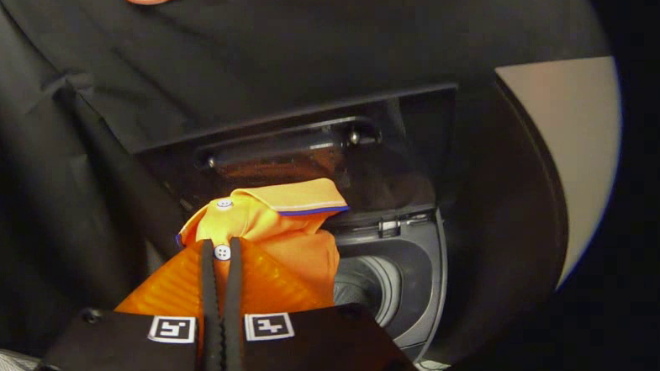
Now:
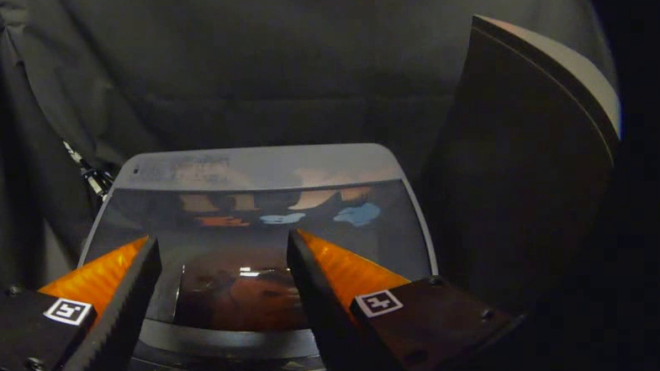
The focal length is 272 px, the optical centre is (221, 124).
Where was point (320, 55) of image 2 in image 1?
[370, 73]
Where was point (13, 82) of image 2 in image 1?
[98, 135]
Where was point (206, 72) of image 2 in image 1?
[271, 102]
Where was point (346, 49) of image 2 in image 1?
[393, 63]
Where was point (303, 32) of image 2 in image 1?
[350, 55]
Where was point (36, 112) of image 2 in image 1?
[126, 155]
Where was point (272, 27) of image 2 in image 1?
[321, 55]
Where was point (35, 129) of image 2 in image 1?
[128, 168]
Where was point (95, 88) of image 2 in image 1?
[174, 125]
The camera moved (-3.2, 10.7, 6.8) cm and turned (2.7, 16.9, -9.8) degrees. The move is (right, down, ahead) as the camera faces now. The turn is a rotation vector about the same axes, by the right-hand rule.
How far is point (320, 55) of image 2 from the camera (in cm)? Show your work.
Same point in image 1: (370, 73)
Lens distortion: too large to triangulate
Estimated depth ≈ 52.5 cm
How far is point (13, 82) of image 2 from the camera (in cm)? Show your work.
Same point in image 1: (98, 135)
Lens distortion: too large to triangulate
Estimated depth ≈ 51.7 cm
